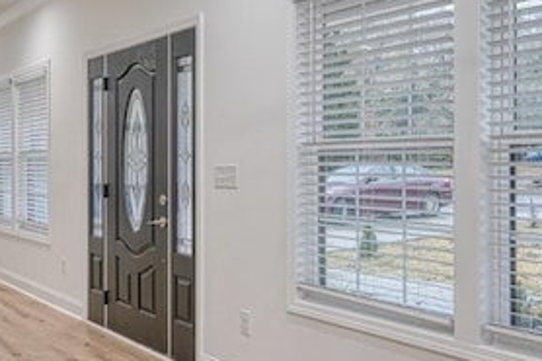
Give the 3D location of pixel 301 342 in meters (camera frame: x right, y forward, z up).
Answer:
(0.15, 3.20, -0.80)

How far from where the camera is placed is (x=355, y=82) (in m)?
2.94

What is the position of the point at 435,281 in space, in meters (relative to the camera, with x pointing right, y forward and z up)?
(0.67, 2.63, -0.41)

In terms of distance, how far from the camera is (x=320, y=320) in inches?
121

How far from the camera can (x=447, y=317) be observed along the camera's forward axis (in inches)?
101

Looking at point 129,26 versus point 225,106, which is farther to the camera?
point 129,26

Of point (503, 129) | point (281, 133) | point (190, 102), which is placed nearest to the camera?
point (503, 129)

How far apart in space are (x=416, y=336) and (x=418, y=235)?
0.41m

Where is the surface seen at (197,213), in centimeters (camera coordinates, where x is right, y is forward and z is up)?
(-45, 392, -20)

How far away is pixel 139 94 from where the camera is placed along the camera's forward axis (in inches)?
179

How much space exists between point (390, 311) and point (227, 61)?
1.70m

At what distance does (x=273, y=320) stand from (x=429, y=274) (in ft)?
3.37

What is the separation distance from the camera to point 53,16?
582 cm

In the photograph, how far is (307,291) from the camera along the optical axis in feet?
10.5

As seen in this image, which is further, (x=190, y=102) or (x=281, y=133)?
(x=190, y=102)

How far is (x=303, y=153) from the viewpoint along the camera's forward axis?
318 centimetres

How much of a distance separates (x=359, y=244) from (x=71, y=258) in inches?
132

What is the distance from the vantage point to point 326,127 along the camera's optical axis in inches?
122

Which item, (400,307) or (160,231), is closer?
(400,307)

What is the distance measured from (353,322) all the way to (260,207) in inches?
34.0

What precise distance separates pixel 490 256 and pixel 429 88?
71 cm

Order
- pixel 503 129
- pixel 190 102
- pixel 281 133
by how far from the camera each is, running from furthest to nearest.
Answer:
pixel 190 102 → pixel 281 133 → pixel 503 129

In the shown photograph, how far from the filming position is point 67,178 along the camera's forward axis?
557 centimetres
